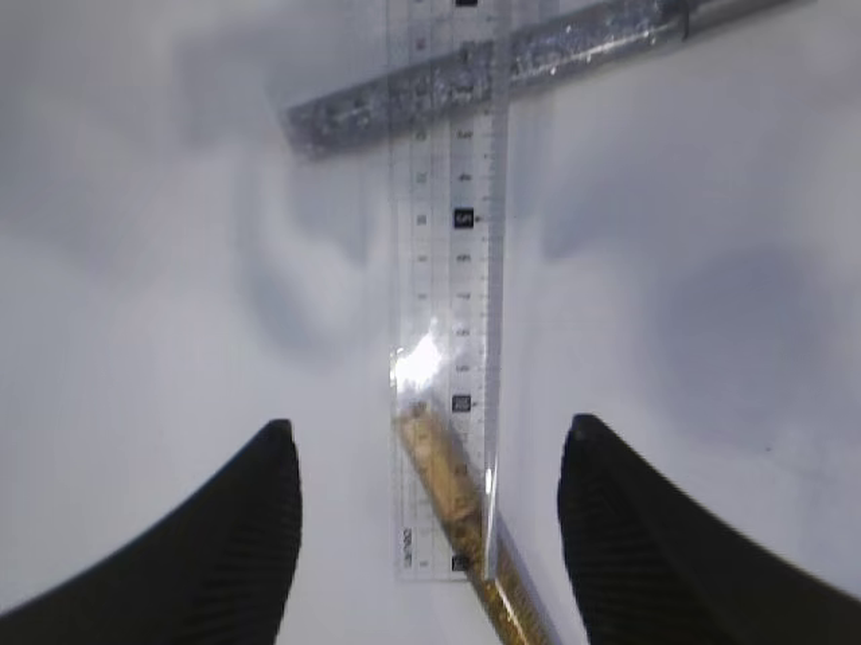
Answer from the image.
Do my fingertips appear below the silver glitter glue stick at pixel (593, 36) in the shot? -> yes
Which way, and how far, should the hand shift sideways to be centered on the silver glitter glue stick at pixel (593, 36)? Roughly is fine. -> right 4 cm
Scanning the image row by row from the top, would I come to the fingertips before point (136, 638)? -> yes
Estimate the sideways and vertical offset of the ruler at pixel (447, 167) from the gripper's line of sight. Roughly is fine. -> right 1 cm / up 3 cm
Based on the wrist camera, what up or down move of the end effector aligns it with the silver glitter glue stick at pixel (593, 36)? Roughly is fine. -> up 6 cm
